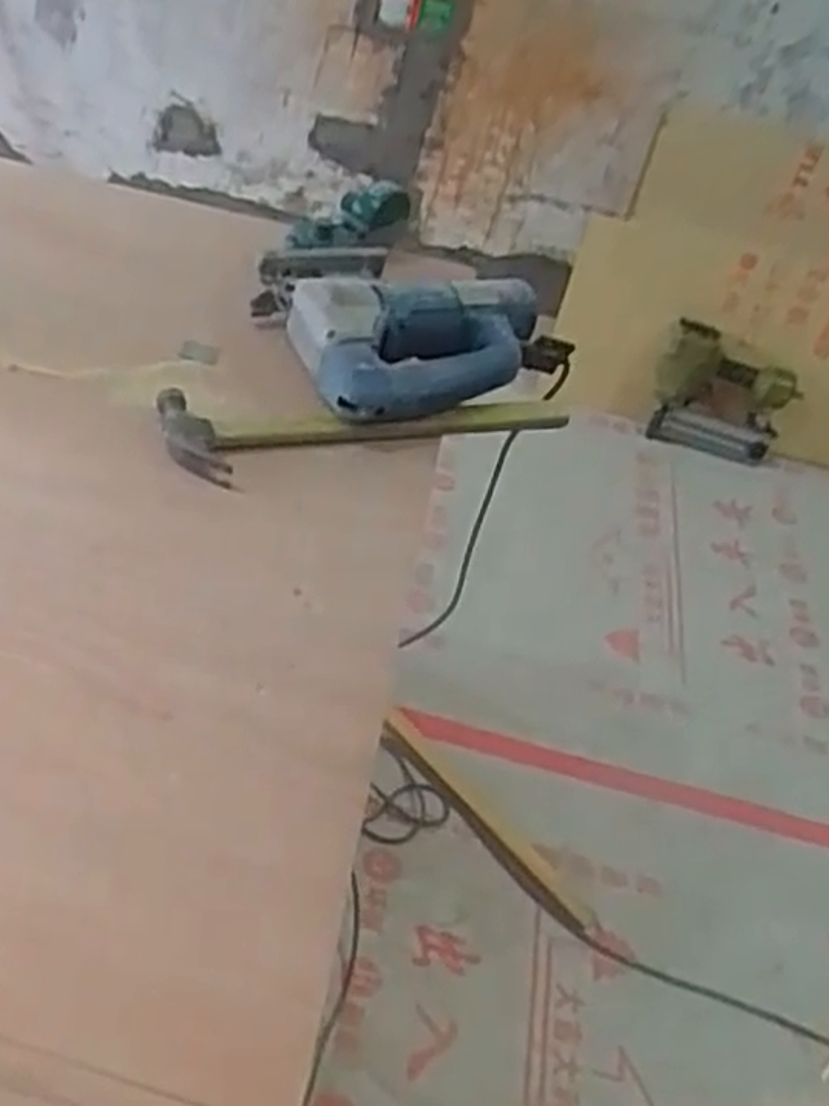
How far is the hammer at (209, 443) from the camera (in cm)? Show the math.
Edges: (156, 409), (567, 425)
Actual size across the view ≈ 35.9 cm
Size in the image = √((567 - 156)² + (425 - 409)²) = 411 px
Focal length ≈ 1080 px
Depth = focal length · actual size / size in the image = 1080 · 35.9 / 411 = 94.3 cm
